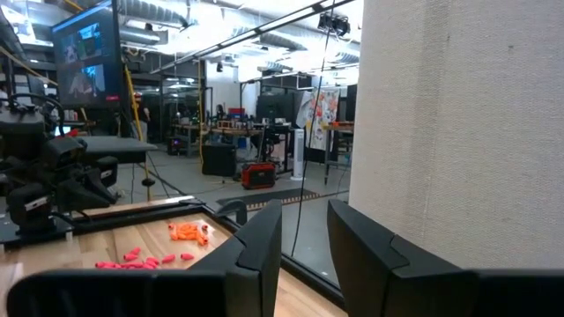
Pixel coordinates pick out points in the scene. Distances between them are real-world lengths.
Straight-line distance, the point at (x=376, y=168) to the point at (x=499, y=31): 4 inches.
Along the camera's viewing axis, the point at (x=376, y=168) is 8 inches out.
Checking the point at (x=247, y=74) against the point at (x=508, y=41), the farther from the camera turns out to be the point at (x=247, y=74).
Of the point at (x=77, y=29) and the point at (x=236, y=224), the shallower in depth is the point at (x=236, y=224).
